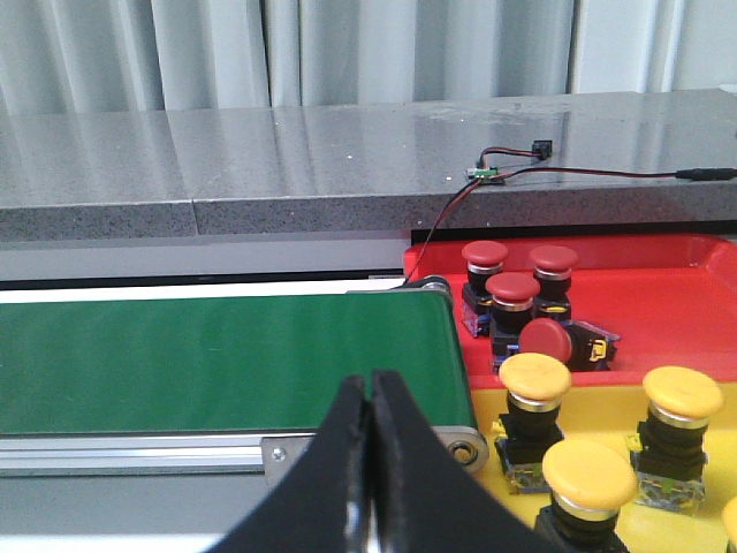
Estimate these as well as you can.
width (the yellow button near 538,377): 37 mm
